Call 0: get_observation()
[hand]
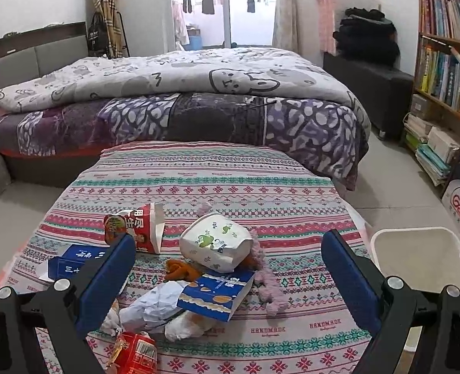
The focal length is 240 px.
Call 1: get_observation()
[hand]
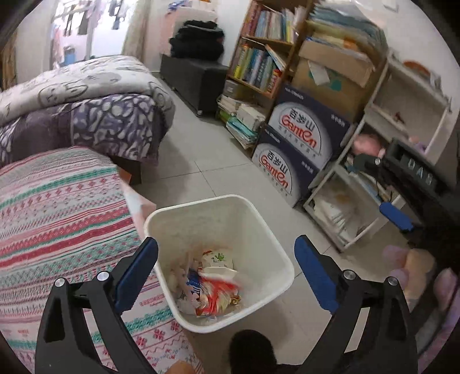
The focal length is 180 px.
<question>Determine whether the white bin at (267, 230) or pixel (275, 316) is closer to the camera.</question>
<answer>The white bin at (267, 230).</answer>
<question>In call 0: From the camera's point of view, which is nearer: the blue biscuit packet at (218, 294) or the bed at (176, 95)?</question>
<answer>The blue biscuit packet.</answer>
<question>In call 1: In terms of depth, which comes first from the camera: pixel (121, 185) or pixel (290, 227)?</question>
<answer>Pixel (121, 185).</answer>
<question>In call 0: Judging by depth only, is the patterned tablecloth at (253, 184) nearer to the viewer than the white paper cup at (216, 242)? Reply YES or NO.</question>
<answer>NO.</answer>
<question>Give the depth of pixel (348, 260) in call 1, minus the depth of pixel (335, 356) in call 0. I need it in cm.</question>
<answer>45.3 centimetres.</answer>
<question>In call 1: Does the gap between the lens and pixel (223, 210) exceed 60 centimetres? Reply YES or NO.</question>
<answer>NO.</answer>
